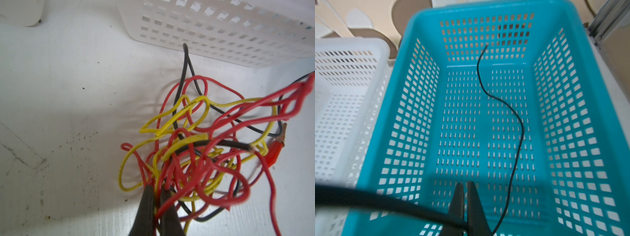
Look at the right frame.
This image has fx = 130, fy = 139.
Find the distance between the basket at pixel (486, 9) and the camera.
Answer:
22.1 cm
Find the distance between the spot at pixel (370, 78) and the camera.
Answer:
27.3 cm
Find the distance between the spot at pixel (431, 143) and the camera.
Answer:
24.5 cm
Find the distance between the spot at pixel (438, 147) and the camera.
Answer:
24.4 cm
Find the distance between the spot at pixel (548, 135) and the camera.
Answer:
21.8 cm
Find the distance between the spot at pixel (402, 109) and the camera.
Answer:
18.2 cm
